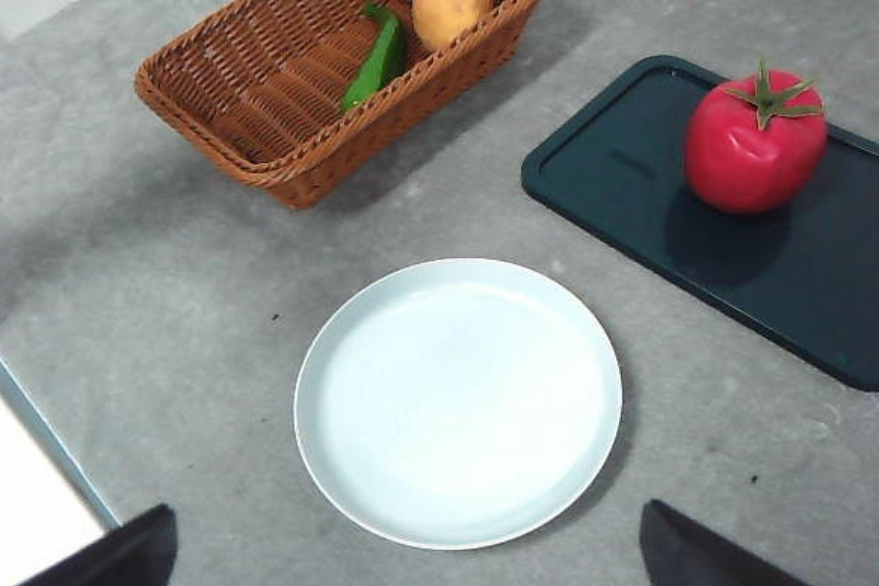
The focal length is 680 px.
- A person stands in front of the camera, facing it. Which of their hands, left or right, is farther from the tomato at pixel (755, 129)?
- right
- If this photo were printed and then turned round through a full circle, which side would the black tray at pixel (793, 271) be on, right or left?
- right
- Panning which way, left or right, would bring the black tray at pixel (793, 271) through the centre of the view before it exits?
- right
